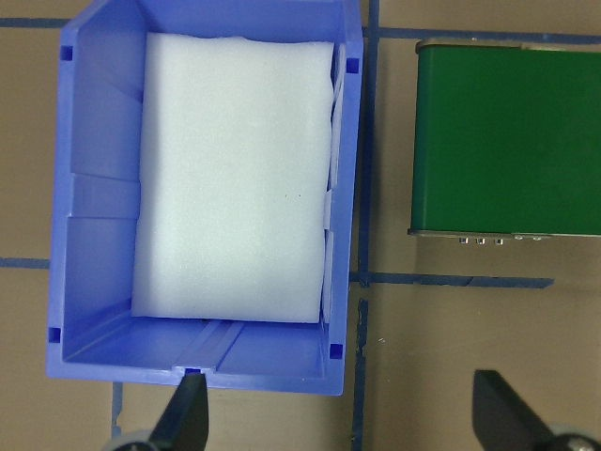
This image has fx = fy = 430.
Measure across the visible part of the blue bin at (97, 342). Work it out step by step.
Actual span ≈ 19.8 cm
Opposite edges: (55, 181), (353, 198)
Apparent span = √((353 − 55)² + (198 − 181)²) = 298 px
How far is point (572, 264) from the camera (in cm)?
41.3
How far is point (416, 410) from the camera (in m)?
0.42
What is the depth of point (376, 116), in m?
0.42
